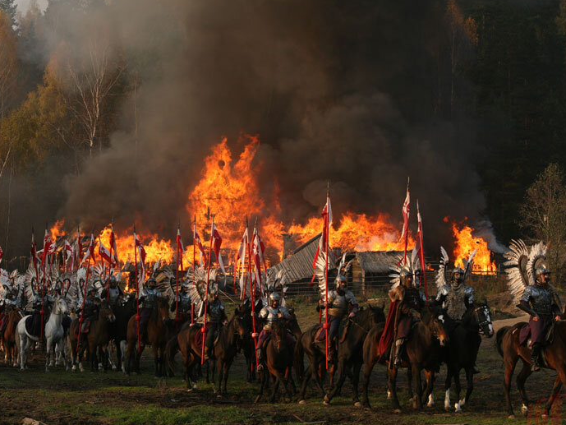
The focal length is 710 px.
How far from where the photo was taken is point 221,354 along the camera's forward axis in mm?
21544

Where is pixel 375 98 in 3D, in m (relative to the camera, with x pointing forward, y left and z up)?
(67.65, -8.84, 10.88)

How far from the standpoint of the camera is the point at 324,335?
65.3 ft

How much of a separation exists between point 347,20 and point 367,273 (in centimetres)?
2955

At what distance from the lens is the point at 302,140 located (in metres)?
68.8

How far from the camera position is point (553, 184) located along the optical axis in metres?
60.8

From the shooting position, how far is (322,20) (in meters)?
70.1

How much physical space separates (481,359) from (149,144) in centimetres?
5346

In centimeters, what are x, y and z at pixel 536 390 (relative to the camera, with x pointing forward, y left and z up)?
(2080, -740, -519)

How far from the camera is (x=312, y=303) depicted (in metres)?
48.1

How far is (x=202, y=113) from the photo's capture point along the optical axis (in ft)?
237

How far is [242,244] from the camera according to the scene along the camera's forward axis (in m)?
25.9

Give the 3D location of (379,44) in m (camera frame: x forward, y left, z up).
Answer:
(71.40, -9.66, 16.85)

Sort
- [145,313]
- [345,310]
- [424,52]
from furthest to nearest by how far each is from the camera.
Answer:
[424,52], [145,313], [345,310]

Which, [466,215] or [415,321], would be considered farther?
[466,215]

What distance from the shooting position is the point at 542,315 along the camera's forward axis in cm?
1657

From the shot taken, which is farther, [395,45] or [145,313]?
[395,45]

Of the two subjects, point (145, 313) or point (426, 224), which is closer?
point (145, 313)

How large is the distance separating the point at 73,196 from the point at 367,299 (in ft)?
127

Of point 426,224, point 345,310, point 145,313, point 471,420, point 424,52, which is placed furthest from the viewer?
point 424,52

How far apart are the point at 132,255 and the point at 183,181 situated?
30.5ft

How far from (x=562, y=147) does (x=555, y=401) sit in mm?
68161

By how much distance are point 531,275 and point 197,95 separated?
58925 millimetres
